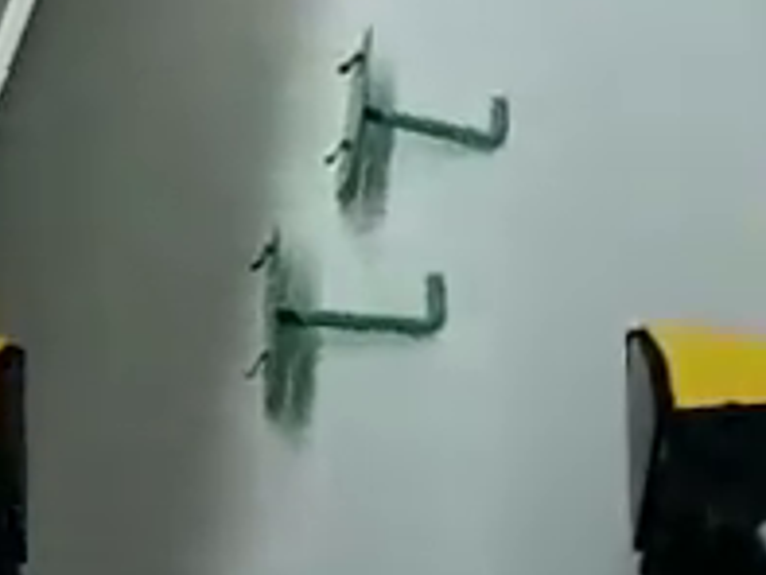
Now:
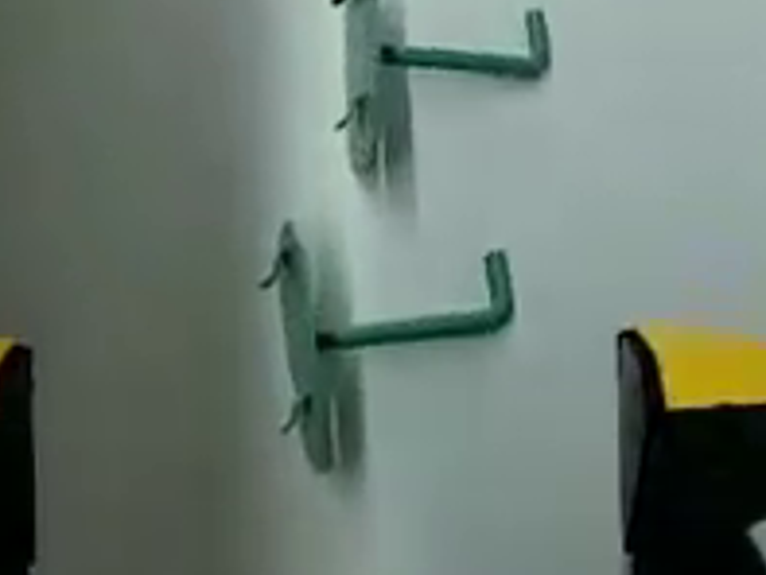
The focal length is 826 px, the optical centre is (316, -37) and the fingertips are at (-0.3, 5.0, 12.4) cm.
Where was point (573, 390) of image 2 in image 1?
[488, 391]
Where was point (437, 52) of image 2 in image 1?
[415, 118]
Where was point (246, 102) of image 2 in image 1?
[261, 140]
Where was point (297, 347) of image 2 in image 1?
[268, 316]
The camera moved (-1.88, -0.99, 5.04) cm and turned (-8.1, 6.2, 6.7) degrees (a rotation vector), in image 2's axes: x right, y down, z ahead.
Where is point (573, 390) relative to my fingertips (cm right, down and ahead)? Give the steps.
Same point in image 1: (488, 391)
Lens distortion: large, but it has little effect on this depth
With the camera's turn undone = (488, 391) rotated by (8.1, -6.2, -6.7) degrees = (428, 230)
Disparity in y = 230 - 390 = -160 px
Pixels from centre = 230 - (-37) = 267 px
Depth = (focal length * move down - pixels from centre * move ahead) / disparity = (826 * (-0.99) - 267 * 5.04) / (-160) = (-817.74 - 1345.68) / (-160) = -2163.42 / (-160) = 13.5 cm
Right of the camera: about 4.9 cm
Down from the camera: about 8.0 cm
From the fingertips = (right, down, depth) - fingertips = (4.9, 8.0, 13.5) - (-0.3, 5.0, 12.4) = (5.2, 3.0, 1.1) cm
Between the fingers? no
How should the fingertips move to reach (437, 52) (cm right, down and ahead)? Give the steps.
Same point in image 1: (415, 118)
Lens distortion: small
With the camera's turn undone = (415, 118) rotated by (8.1, -6.2, -6.7) degrees = (335, -8)
Disparity in x = 335 - 437 = -102 px
Pixels from centre = 335 - 316 = 19 px
Depth = (focal length * move right - pixels from centre * move ahead) / disparity = (826 * (-1.88) - 19 * 5.04) / (-102) = (-1552.88 - 95.76) / (-102) = -1648.64 / (-102) = 16.2 cm
Right of the camera = (x - centre x) * depth / focal length = (437 - 316) * 16.2 / 826 = 2.4 cm
Down from the camera = (y - centre y) * depth / focal length = (52 - (-37)) * 16.2 / 826 = 1.7 cm
From the fingertips = (right, down, depth) - fingertips = (2.4, 1.7, 16.2) - (-0.3, 5.0, 12.4) = (2.7, -3.3, 3.8) cm
Between the fingers? no
